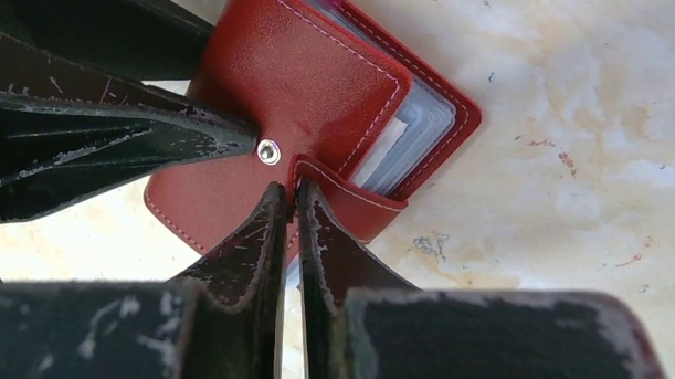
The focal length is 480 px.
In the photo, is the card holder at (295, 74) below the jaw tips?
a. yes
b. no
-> b. no
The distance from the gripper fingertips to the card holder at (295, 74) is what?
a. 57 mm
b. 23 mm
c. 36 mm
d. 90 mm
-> c. 36 mm
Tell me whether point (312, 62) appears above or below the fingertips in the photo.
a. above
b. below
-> a. above
